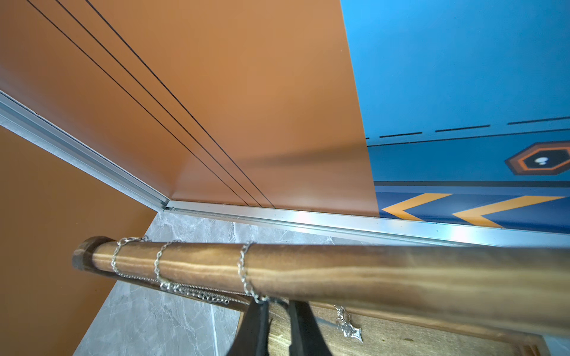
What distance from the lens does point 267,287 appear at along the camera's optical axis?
0.07 metres

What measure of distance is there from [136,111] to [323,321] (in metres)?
0.38

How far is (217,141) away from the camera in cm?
29.7

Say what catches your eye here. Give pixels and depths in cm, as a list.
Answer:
- star pendant (349, 328): 24.9 cm

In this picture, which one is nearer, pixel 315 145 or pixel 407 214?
pixel 315 145

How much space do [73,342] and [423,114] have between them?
0.78 m

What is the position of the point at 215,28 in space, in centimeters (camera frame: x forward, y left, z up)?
(16.4, 5.2, 11.1)

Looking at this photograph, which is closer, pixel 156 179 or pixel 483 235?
pixel 483 235

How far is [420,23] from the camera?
12.3 centimetres

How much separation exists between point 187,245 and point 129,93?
0.871ft

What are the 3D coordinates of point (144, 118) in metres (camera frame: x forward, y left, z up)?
(0.306, 0.206, 0.079)

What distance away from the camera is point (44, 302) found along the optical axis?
1.411 ft

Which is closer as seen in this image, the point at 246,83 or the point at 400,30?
the point at 400,30

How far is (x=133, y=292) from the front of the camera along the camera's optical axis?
1.496ft

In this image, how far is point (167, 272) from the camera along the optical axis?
98mm

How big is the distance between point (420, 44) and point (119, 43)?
272mm

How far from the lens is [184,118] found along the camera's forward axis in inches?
10.83

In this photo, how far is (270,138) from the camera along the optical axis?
0.26 m
